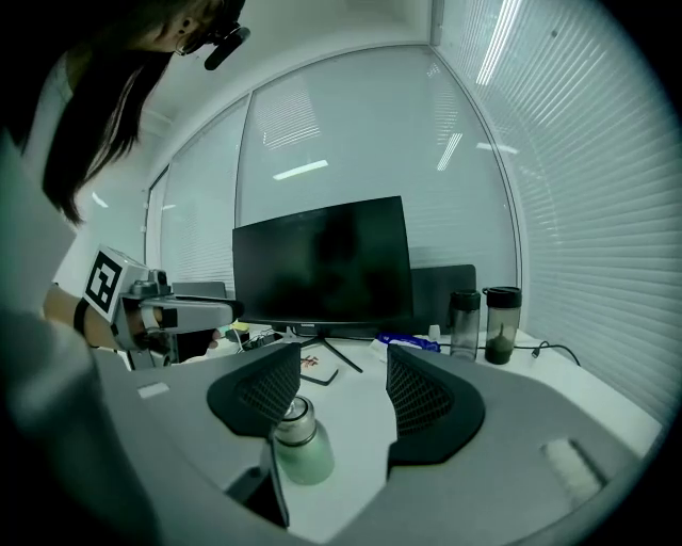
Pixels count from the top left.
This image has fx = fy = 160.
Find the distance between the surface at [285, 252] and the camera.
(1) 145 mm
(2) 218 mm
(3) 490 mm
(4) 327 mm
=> 3
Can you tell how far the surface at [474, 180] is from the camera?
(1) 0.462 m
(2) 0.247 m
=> 1
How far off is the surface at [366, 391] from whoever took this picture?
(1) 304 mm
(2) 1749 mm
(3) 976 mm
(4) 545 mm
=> 1
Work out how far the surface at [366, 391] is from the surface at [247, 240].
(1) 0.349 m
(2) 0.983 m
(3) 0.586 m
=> 3
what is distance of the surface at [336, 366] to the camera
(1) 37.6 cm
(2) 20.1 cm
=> 1
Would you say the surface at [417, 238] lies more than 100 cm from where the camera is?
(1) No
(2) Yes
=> 1
